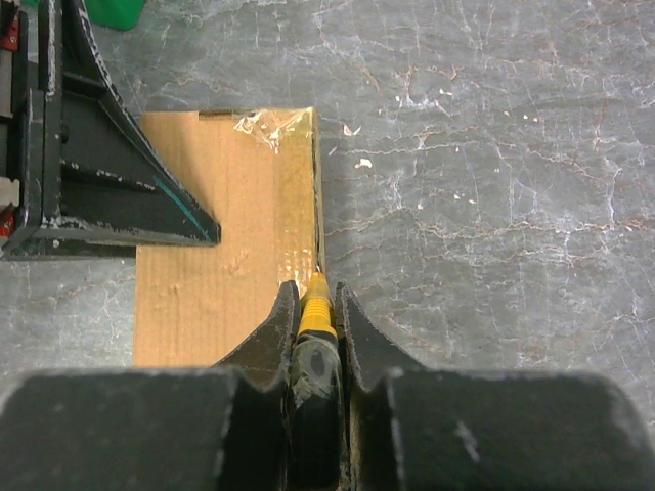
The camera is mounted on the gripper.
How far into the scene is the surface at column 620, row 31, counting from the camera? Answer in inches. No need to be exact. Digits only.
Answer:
11
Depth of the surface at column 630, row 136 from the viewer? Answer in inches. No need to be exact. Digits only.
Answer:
11
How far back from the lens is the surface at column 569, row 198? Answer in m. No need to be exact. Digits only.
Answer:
0.27
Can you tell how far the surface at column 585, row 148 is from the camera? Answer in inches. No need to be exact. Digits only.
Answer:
11
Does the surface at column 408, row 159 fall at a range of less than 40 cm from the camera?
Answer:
yes
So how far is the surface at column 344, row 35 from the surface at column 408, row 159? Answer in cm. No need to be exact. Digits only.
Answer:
10
